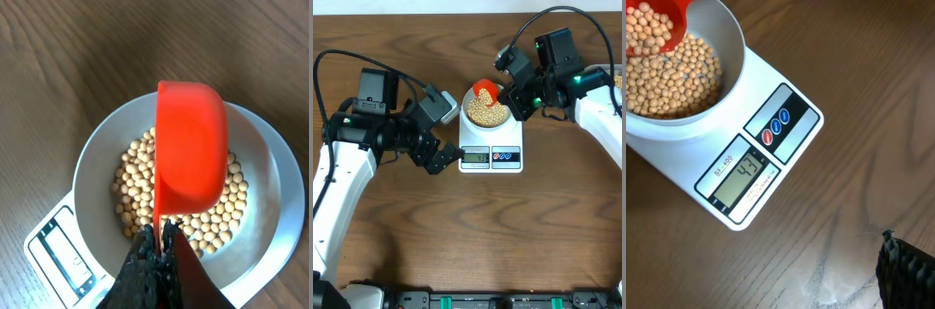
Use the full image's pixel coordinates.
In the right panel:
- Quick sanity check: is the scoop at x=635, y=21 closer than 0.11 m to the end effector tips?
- No
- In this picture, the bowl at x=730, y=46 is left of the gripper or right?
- Left
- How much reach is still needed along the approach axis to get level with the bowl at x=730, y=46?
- 18.6 cm
